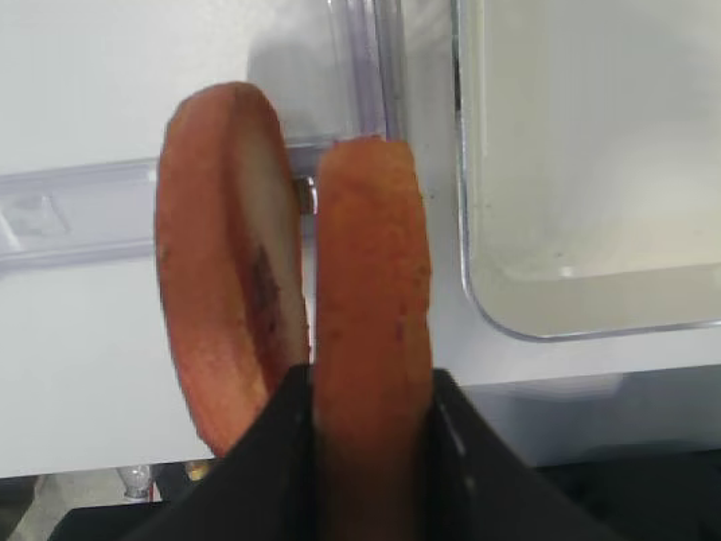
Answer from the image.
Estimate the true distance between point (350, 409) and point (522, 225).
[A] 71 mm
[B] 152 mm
[B] 152 mm
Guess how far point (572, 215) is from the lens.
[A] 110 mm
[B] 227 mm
[B] 227 mm
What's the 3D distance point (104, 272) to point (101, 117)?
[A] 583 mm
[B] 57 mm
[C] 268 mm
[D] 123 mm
[B] 57 mm
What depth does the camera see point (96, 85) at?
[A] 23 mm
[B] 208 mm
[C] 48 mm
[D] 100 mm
[B] 208 mm
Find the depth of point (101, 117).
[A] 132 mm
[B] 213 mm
[B] 213 mm
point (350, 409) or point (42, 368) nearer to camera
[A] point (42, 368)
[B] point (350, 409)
[B] point (350, 409)
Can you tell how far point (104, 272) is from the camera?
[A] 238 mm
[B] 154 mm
[A] 238 mm
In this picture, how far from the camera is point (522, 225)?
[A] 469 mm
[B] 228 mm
[B] 228 mm
